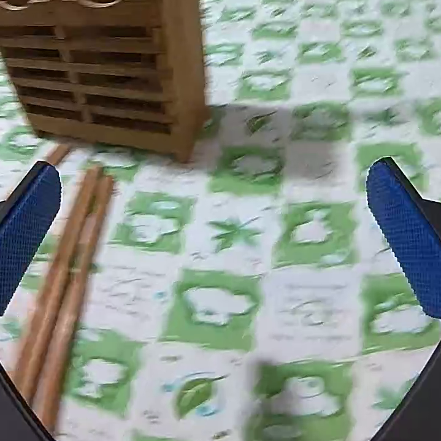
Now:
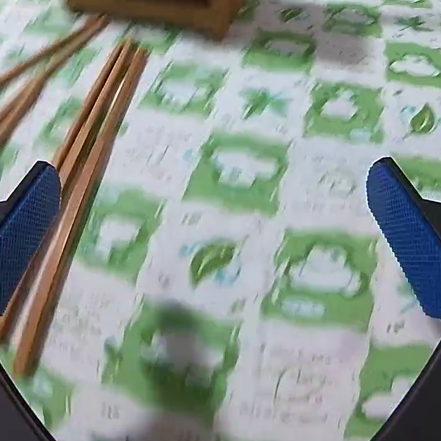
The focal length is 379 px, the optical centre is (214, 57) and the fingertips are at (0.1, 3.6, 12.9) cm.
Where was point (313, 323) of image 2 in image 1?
out of view
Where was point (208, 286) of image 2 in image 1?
[193, 418]
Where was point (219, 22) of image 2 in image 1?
[183, 146]
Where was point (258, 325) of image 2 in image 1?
out of view
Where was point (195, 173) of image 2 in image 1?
[170, 312]
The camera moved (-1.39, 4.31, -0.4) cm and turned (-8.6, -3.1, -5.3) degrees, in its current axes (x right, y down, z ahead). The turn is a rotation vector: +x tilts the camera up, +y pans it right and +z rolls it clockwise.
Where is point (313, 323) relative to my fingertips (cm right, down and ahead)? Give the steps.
Match in image 1: out of view, so can't triangulate
Depth: about 11.3 cm
Right of the camera: about 3.7 cm
Down from the camera: about 10.0 cm
Offset = (right, down, depth) - fingertips = (3.7, 10.0, 11.3) - (0.1, 3.6, 12.9) = (3.6, 6.4, -1.6) cm
Would the fingertips close on that exact spot? no
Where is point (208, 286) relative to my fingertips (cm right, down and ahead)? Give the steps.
Match in image 1: (193, 418)
Lens distortion: too large to triangulate
Depth: about 13.1 cm
Right of the camera: about -0.2 cm
Down from the camera: about 9.1 cm
Offset = (right, down, depth) - fingertips = (-0.2, 9.1, 13.1) - (0.1, 3.6, 12.9) = (-0.3, 5.5, 0.2) cm
Would the fingertips close on that exact spot? no
